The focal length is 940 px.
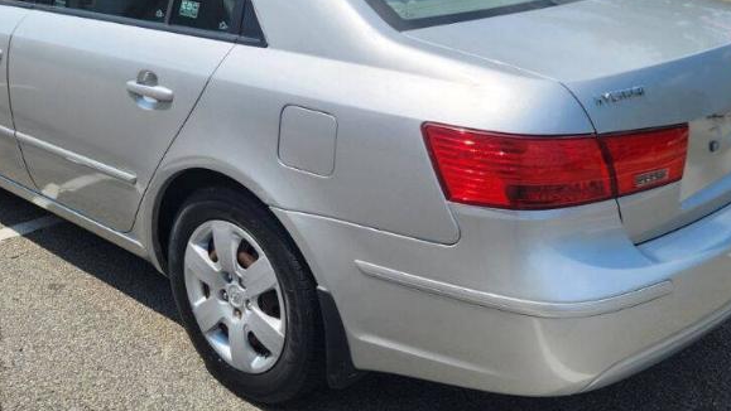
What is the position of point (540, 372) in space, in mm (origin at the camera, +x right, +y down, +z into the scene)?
(438, 417, 2393)

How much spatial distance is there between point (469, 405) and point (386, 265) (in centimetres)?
84

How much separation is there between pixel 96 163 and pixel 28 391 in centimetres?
82

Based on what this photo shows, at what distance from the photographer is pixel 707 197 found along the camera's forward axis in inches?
105

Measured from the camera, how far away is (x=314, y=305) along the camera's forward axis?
2.77m

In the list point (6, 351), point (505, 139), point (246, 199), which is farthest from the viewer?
point (6, 351)

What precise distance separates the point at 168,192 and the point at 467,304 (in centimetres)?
123

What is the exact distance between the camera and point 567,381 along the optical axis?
2.42 meters

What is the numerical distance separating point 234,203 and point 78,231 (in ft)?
6.29

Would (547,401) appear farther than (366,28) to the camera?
Yes

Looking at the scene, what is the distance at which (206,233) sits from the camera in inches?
119

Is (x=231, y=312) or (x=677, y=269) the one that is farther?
(x=231, y=312)

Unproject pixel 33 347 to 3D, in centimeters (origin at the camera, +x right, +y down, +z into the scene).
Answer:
(-121, 52, 343)

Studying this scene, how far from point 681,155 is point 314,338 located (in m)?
1.16

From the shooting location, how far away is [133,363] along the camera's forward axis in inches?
131

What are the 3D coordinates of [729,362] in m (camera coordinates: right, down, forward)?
(1.28, 0.55, 3.39)

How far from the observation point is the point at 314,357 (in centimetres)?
285

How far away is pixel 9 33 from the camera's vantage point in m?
3.66

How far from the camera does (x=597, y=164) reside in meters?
2.33

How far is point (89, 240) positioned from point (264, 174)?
1991 millimetres

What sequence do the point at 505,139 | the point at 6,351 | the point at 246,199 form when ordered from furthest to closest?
the point at 6,351
the point at 246,199
the point at 505,139

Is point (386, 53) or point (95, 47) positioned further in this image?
point (95, 47)

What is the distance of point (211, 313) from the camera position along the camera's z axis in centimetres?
312
